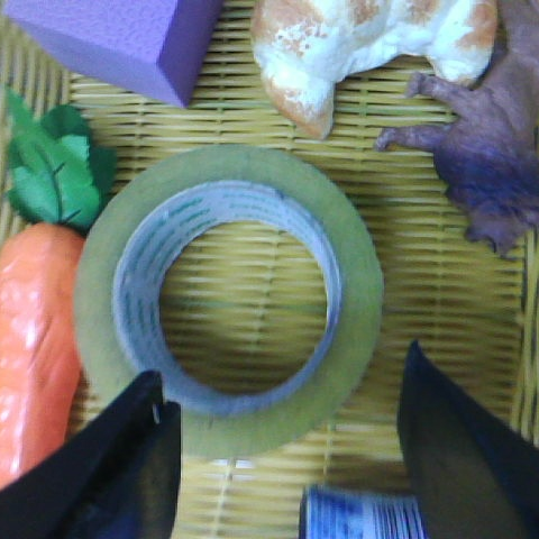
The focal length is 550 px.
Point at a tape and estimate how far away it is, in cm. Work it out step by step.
Location: (200, 190)
Edge pixels: (96, 222), (362, 373)
Apparent size = sqrt((362 - 96)^2 + (373 - 222)^2) = 306 px
Real size ≈ 11.0 cm
Depth = focal length * real size / apparent size = 550 * 11.0 / 306 = 19.8 cm
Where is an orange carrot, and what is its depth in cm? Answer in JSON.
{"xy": [35, 356], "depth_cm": 21.5}
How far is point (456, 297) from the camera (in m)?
0.245
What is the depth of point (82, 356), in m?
0.196
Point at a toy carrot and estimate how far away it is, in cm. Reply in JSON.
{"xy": [62, 173], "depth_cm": 22.4}
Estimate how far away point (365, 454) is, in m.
0.236
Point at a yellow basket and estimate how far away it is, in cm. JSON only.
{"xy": [533, 330], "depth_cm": 23.6}
